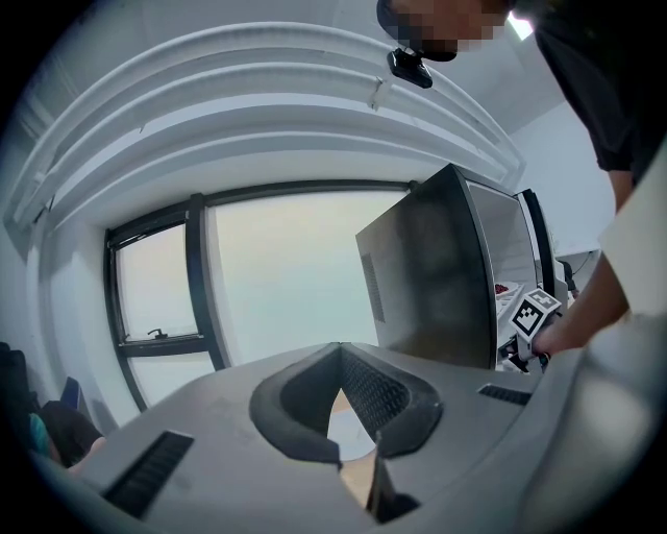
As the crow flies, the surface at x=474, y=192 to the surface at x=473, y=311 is 17.3 cm.
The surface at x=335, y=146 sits 76.5 cm from the camera.
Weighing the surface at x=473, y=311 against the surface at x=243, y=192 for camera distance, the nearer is the surface at x=473, y=311.
